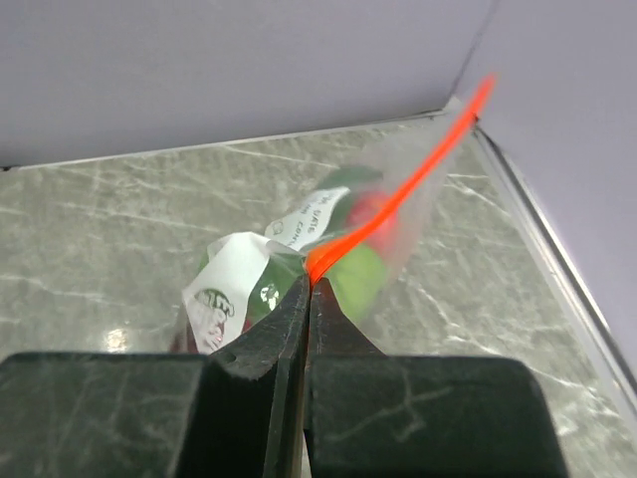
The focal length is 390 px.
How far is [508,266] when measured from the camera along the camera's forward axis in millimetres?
506

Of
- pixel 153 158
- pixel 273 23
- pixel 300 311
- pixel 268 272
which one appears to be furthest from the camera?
pixel 153 158

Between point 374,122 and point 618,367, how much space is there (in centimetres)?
45.6

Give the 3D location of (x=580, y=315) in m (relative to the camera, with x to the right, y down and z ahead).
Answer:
(0.327, 0.100, 0.497)

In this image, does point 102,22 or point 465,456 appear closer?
point 465,456

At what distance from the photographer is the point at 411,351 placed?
17.12 inches

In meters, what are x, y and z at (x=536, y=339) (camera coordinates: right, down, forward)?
(0.251, 0.121, 0.462)

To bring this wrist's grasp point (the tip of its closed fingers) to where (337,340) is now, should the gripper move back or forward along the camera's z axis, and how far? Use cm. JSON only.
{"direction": "back", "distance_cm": 6.4}

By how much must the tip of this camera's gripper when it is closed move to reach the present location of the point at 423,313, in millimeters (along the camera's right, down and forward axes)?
(119, 71, 309)

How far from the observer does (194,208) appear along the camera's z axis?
1.576 feet

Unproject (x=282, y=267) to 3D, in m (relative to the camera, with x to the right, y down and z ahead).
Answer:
(-0.019, 0.013, 0.166)

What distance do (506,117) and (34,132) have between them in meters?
0.635

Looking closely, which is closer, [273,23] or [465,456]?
[465,456]

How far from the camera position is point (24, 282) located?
0.410 metres

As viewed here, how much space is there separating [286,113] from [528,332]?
0.430 metres

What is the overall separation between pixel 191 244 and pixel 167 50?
22.0cm

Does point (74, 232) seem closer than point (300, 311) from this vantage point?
No

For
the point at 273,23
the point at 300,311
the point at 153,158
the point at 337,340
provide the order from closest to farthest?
the point at 337,340, the point at 300,311, the point at 273,23, the point at 153,158

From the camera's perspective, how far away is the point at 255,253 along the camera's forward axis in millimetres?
172

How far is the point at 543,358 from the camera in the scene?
1.483ft

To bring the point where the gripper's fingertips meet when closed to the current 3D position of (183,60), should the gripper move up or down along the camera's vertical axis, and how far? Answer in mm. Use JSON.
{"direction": "up", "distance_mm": 223}

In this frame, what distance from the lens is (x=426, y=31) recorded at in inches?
20.54

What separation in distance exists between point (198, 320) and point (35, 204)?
40.1 centimetres

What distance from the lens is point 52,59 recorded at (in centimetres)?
40.7

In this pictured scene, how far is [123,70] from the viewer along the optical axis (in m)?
0.438

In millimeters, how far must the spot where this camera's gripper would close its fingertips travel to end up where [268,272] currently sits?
27

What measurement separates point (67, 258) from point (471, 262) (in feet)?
1.567
